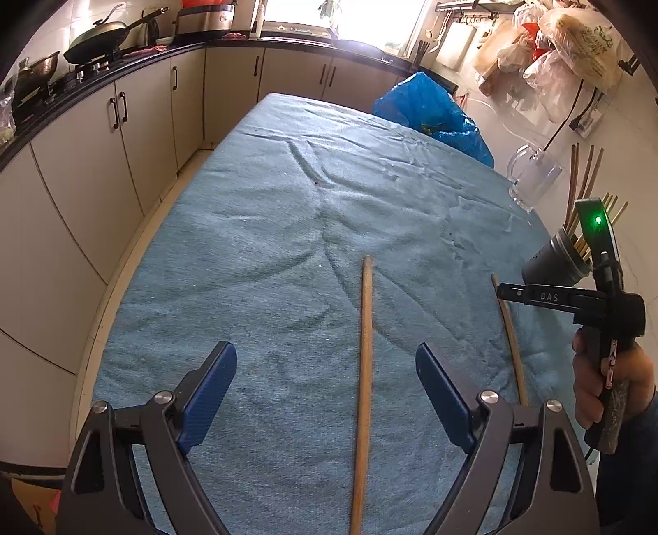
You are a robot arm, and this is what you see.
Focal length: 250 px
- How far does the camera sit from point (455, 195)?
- 0.355m
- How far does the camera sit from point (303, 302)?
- 0.186m
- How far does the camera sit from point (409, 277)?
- 0.228m
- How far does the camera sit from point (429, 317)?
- 0.208m
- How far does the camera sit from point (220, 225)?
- 0.205m
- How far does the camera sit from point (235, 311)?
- 0.167m
